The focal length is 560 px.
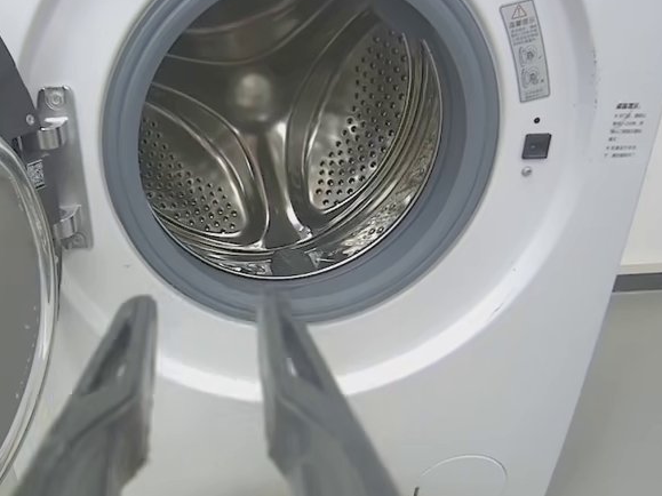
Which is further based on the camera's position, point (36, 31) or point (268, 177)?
point (268, 177)

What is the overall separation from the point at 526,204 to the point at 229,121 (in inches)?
17.81

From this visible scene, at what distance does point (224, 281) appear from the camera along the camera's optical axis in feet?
1.789

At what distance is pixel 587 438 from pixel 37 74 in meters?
0.904

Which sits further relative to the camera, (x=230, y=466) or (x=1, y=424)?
(x=230, y=466)

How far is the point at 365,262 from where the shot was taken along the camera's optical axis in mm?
576

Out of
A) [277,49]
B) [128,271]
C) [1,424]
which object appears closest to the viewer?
[1,424]

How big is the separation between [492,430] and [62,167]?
1.708 ft

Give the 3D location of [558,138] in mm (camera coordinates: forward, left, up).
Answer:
(542, -194, 95)

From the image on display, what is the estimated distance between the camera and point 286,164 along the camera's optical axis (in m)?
0.882

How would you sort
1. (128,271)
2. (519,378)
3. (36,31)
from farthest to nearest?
1. (519,378)
2. (128,271)
3. (36,31)

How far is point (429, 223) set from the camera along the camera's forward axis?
558 mm

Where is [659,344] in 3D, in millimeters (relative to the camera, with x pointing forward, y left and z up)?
(1189, -615, -187)

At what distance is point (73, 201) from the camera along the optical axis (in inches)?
18.35

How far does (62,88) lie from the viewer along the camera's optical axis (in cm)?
43.2

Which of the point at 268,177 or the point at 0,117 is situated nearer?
the point at 0,117

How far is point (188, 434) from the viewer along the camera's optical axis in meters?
0.566

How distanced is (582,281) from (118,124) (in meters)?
0.454

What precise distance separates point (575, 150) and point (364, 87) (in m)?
0.395

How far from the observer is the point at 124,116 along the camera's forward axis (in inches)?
17.80

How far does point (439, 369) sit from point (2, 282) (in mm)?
427

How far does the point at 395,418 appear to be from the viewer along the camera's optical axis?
0.611m

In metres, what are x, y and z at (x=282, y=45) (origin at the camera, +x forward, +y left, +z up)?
(0.809, 0.070, 0.287)
